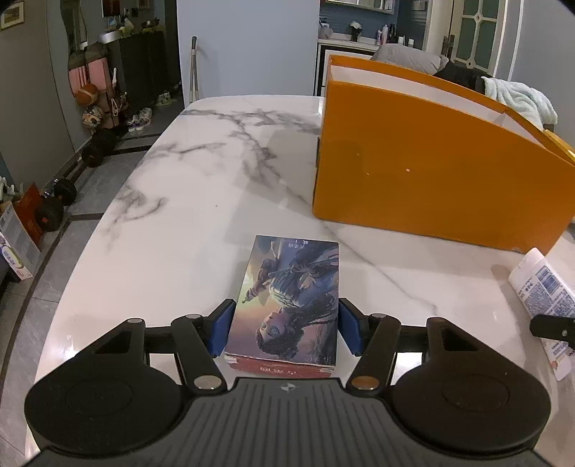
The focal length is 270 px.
From the lens, the picture box at (291, 298) is about 13.8 cm away.
In camera coordinates, the marble table at (187, 201) has a depth of 24.1 cm.
The actual distance between the picture box at (291, 298) and the marble table at (187, 201) is close to 15.7 cm.
Measured from the camera, the closer of the spot at (403, 54) and the spot at (217, 265) is the spot at (217, 265).
From the look of it, the spot at (277, 51) is 143.2 cm from the camera.
Looking through the camera, the spot at (373, 112) is about 15.4 cm away.
From the camera's viewpoint, the farther of the spot at (464, 302) and the spot at (146, 113) is the spot at (146, 113).
The Euclidean distance from the spot at (217, 265) to the spot at (403, 54) measures 100.8 cm.
